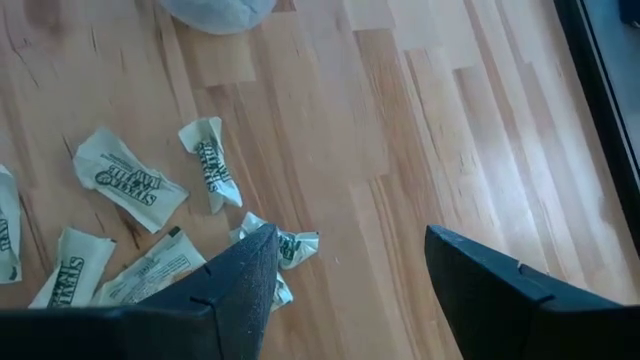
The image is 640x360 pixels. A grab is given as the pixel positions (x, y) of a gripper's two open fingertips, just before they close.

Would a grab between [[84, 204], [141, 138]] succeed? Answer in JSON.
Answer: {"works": true}

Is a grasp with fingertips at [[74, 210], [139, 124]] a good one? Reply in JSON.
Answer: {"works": true}

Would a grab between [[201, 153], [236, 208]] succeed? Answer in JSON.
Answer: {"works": false, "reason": "finger_hits_object"}

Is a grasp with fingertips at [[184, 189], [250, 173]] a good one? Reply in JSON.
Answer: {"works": true}

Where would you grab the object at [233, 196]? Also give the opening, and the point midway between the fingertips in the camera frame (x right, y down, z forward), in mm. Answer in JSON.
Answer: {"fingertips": [[170, 174], [248, 153]], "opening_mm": 48, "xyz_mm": [-71, -11, 201]}

